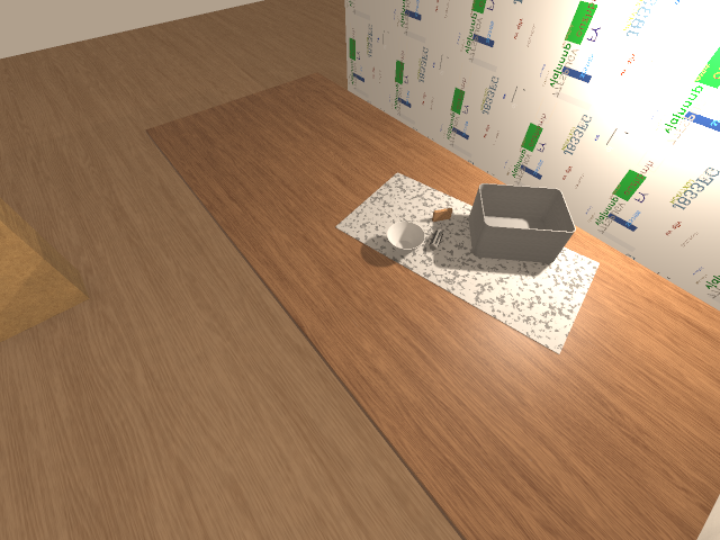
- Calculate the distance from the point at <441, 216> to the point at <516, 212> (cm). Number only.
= 20.9
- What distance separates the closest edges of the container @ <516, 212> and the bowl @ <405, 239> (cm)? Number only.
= 12.9
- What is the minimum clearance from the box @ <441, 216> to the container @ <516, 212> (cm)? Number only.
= 5.1
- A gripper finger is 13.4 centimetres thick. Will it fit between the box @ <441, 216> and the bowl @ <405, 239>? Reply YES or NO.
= NO
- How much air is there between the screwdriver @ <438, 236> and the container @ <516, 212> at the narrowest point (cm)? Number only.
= 7.0
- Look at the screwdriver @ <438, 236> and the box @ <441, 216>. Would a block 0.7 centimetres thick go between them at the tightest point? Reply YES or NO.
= YES
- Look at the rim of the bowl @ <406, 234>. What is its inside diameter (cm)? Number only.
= 9.4
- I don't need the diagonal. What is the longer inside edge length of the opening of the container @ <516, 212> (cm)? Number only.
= 20.2
